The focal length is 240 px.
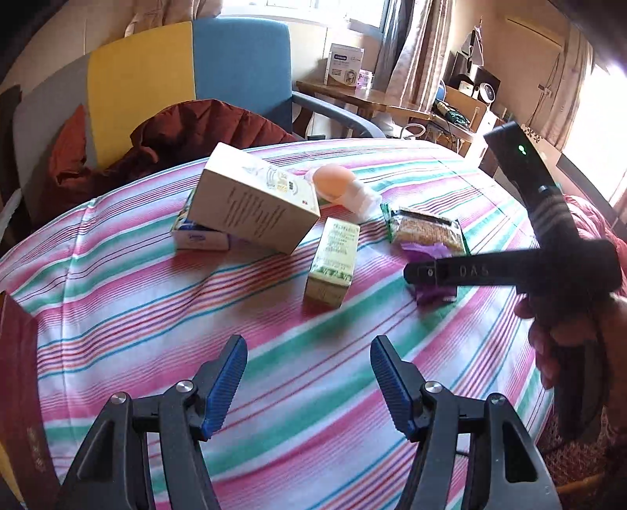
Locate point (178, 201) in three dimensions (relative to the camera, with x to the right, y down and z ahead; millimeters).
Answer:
(-151, -84, 242)

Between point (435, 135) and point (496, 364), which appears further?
point (435, 135)

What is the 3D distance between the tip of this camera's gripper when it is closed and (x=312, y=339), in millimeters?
35

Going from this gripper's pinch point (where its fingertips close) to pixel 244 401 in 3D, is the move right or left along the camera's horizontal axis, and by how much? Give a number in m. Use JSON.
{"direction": "left", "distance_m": 0.039}

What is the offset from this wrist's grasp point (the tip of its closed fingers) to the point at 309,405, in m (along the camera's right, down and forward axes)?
(0.001, 0.046, 0.002)

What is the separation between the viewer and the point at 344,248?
18.5cm

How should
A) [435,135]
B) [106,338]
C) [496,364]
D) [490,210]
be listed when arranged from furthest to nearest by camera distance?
1. [435,135]
2. [490,210]
3. [496,364]
4. [106,338]

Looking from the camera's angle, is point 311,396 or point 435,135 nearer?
point 311,396

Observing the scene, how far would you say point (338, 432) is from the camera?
122 mm

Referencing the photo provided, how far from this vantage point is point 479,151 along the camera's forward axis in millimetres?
1608

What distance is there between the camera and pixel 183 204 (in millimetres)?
239

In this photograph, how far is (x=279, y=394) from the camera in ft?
0.44

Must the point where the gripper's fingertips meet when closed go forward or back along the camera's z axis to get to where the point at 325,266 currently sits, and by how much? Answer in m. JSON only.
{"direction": "forward", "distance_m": 0.038}

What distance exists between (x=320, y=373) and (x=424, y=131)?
3.567 feet

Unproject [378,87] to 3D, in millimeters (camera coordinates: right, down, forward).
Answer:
(461, -1217, 1182)

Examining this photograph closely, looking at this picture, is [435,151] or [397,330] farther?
[435,151]

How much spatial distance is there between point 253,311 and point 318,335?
0.164ft

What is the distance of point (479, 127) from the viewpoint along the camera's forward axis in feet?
4.40

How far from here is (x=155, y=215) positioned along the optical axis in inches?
8.79

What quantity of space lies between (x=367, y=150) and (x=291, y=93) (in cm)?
60.7

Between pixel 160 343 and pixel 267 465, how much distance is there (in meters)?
0.11

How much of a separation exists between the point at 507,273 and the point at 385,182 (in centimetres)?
27.7

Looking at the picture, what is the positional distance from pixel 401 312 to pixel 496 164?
2.72 metres

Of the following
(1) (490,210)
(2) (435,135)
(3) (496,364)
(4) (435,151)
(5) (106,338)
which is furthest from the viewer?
(2) (435,135)

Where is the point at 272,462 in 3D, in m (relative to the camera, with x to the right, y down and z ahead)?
(-0.020, 0.108, 0.106)

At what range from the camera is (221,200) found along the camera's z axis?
6.32 inches

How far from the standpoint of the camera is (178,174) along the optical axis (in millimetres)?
280
